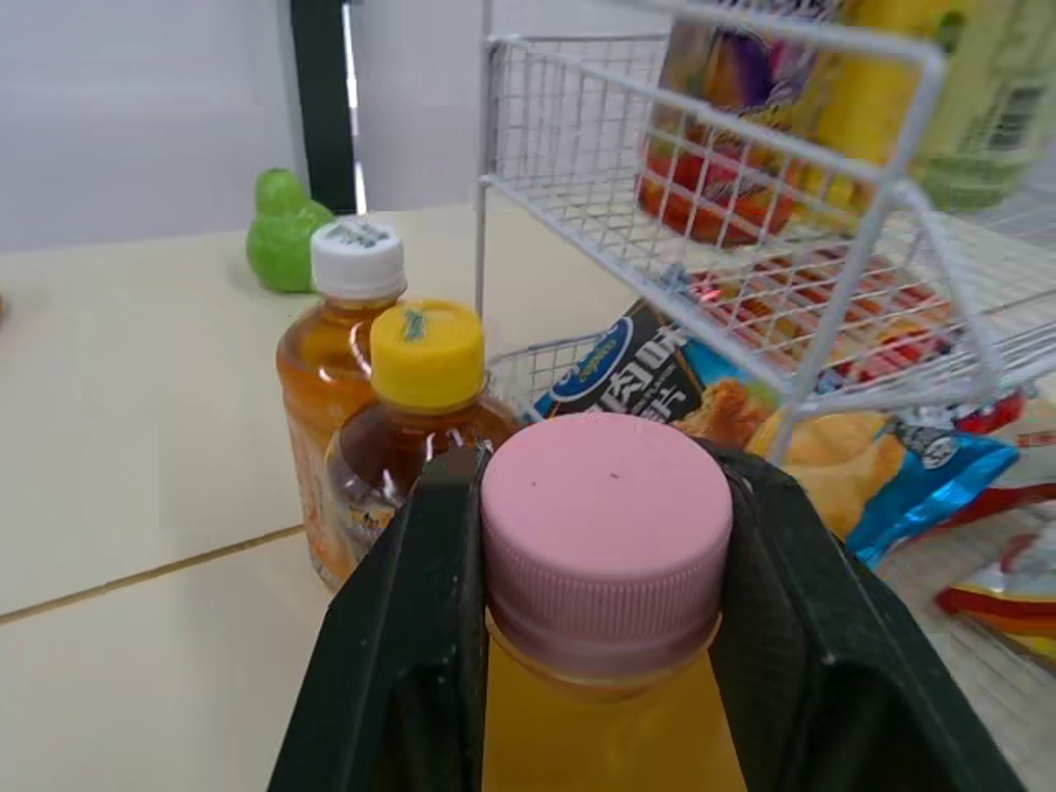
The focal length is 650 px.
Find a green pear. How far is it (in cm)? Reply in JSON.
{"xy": [287, 218], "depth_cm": 46.9}
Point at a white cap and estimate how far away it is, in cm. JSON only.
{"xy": [357, 254], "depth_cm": 20.2}
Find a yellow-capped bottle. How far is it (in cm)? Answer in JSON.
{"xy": [434, 408], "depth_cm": 16.8}
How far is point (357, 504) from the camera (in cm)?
17.7
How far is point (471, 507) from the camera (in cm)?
7.5
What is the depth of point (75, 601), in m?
0.267
